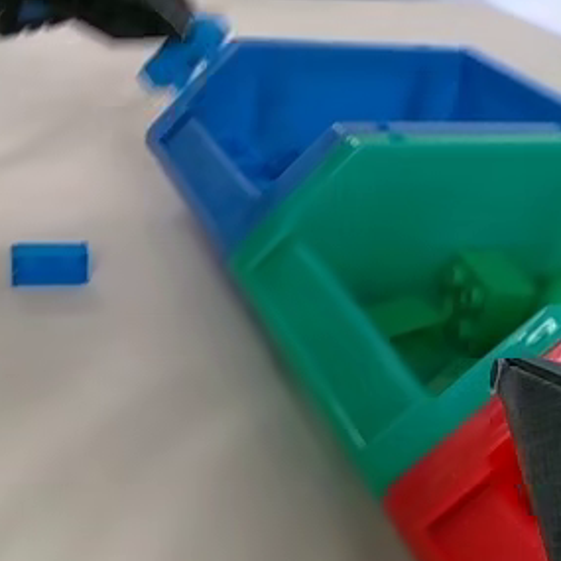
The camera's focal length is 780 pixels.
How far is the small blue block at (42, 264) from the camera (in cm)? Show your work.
Actual size ≈ 3.0 cm
Opposite edges: (12, 264), (89, 264)
Apparent size = 89 - 12 = 77 px
Depth = focal length × actual size / apparent size = 780 × 3.0 / 77 = 30.4 cm
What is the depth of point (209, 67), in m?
0.367
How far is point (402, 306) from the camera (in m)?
0.299
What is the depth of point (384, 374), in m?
0.225
